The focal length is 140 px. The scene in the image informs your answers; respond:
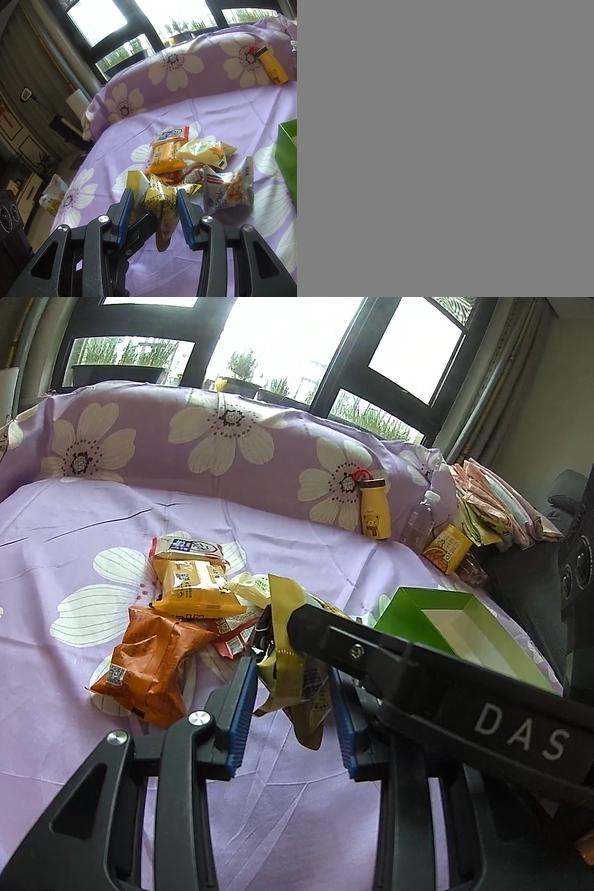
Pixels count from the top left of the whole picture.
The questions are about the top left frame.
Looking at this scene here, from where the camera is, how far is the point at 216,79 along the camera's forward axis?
1.371 feet

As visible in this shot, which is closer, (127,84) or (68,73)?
(127,84)

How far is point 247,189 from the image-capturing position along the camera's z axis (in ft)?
0.468

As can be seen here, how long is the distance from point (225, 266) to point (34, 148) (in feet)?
8.344

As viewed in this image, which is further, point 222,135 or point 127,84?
point 127,84

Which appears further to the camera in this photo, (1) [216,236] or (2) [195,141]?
(2) [195,141]

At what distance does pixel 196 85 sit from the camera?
18.10 inches

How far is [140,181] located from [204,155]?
5.33 inches

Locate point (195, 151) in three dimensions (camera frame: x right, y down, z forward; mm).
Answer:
(80, 4, 232)

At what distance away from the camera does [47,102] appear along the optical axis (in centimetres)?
121.5

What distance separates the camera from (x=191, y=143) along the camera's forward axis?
253 mm

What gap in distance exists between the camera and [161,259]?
0.512 ft

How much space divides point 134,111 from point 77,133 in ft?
2.911

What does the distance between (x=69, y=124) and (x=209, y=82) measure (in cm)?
124.8

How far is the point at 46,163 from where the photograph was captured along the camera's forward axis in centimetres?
186.9

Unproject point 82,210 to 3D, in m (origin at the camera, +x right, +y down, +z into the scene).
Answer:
(-0.176, 0.159, 0.317)

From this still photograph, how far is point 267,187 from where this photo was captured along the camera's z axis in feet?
0.480

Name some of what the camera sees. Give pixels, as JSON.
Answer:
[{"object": "green box", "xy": [292, 171]}]
